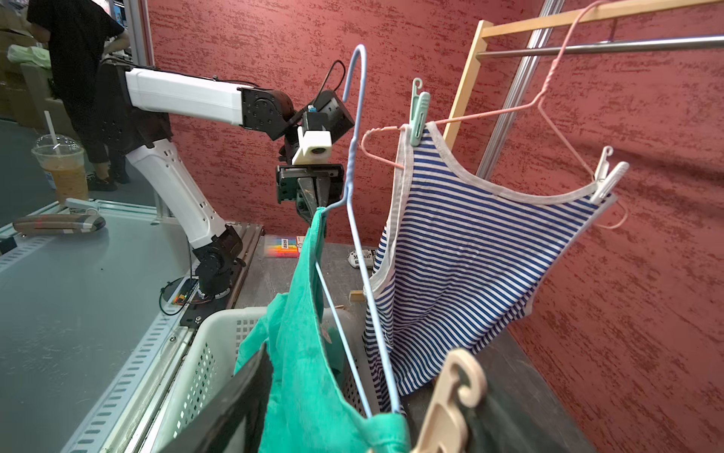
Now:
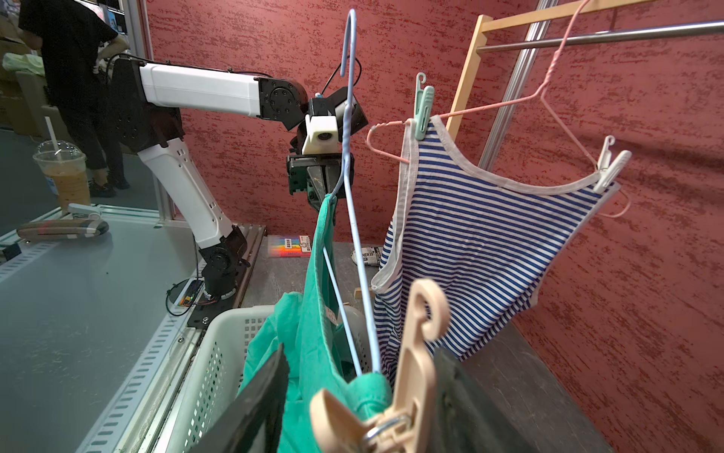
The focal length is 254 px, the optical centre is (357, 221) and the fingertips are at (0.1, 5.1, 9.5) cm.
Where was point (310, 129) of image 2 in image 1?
[303, 143]
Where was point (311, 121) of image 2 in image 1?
[305, 135]
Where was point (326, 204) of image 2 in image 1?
[318, 218]
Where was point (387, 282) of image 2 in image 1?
[380, 288]
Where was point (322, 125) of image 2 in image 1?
[316, 140]
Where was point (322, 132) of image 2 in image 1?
[316, 147]
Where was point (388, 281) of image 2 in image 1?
[381, 287]
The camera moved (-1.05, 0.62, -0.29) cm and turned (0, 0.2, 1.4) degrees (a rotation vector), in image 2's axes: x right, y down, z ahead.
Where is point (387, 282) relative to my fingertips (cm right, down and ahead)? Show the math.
In image 1: (380, 288)
Lens distortion: small
Without the rotation = (380, 288) rotated by (0, -0.2, -1.4) degrees = (381, 287)
Shift in x = 381 - 387 = -6 px, too small to triangulate
Depth ~ 35.9 cm
Right of the camera ~ 4.3 cm
Down from the camera ~ 8.0 cm
From the fingertips = (right, down, depth) - fingertips = (4.3, 8.0, 35.9) - (0.1, 5.1, 9.5) = (4.2, 2.9, 26.4) cm
Between the fingers? no
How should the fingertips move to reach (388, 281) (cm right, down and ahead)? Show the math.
In image 1: (381, 287)
Lens distortion: small
Without the rotation = (381, 287) rotated by (0, -0.2, -1.4) degrees = (382, 286)
Shift in x = 382 - 388 = -6 px, too small to triangulate
Depth ~ 35.9 cm
Right of the camera ~ 4.4 cm
Down from the camera ~ 7.9 cm
From the fingertips = (right, down, depth) - fingertips = (4.4, 7.9, 35.9) - (0.1, 5.1, 9.5) = (4.3, 2.8, 26.4) cm
Between the fingers? no
